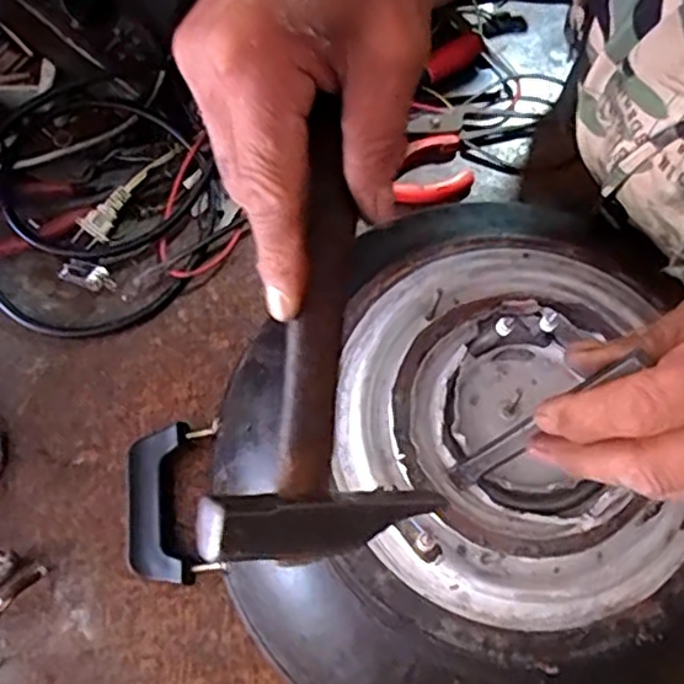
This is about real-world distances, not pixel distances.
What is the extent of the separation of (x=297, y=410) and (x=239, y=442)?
167 mm

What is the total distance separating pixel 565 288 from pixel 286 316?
0.199 meters

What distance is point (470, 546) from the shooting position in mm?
354

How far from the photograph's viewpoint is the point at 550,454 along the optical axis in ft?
0.949

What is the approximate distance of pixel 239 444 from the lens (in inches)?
16.51

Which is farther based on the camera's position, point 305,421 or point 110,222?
point 110,222

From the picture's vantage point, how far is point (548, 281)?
1.317 ft

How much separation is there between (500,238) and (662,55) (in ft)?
0.406

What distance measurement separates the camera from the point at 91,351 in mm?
545

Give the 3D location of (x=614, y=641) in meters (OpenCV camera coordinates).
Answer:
(0.131, 0.144, 0.349)

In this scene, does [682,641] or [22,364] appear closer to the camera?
[682,641]

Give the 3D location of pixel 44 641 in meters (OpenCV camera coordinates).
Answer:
(-0.195, 0.197, 0.478)

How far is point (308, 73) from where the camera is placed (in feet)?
0.732

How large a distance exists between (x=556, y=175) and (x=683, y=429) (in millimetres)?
376

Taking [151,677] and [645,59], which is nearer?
[645,59]

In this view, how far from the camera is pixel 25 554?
49.8cm

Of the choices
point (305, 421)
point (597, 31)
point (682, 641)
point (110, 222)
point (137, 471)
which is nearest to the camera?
point (305, 421)

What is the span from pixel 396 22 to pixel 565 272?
0.214 metres

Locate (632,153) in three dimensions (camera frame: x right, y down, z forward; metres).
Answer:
(0.160, -0.104, 0.399)

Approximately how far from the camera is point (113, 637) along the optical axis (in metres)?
0.475

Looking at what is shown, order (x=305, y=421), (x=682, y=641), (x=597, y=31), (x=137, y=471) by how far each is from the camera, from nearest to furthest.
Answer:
1. (x=305, y=421)
2. (x=682, y=641)
3. (x=597, y=31)
4. (x=137, y=471)

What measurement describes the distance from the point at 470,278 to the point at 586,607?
0.177 meters

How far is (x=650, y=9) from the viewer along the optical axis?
390 mm
